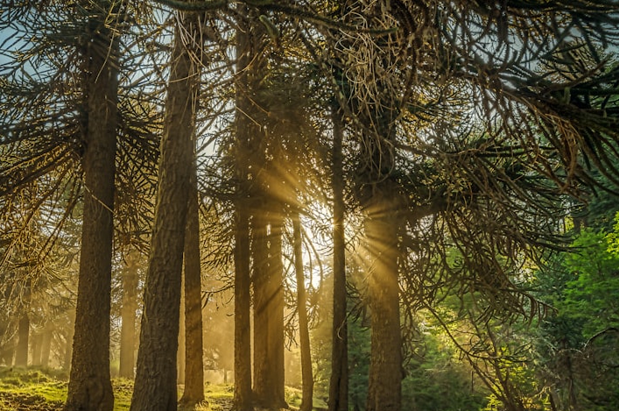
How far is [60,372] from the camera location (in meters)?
18.0

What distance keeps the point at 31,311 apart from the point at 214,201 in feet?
19.0

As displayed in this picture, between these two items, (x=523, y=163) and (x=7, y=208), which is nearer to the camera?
(x=523, y=163)

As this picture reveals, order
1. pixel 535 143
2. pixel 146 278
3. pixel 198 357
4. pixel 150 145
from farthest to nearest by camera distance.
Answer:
pixel 198 357
pixel 150 145
pixel 146 278
pixel 535 143

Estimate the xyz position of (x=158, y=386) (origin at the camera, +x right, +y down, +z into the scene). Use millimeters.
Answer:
(-2168, 2612, 6393)

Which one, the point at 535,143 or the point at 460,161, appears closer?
the point at 535,143

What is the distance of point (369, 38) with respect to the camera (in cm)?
390

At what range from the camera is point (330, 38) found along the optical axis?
12.4 feet

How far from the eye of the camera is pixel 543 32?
223 inches

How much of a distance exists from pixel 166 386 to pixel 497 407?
15399 millimetres

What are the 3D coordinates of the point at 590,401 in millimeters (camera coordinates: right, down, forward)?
(8984, 6353, 15723)

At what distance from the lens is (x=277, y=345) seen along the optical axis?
13987 millimetres

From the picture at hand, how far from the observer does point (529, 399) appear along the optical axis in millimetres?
15444

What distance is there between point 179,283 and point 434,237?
4.55 m

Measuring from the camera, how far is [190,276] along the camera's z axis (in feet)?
42.6

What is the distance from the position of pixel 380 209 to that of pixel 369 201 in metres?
0.34

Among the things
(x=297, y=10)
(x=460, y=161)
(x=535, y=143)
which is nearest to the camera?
(x=297, y=10)

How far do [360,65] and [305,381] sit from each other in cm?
1202

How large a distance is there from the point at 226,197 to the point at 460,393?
760 inches

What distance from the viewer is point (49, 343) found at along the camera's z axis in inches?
1450

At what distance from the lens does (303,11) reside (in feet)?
7.90

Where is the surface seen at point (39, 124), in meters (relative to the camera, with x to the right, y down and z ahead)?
(-5.19, -1.57, 8.61)
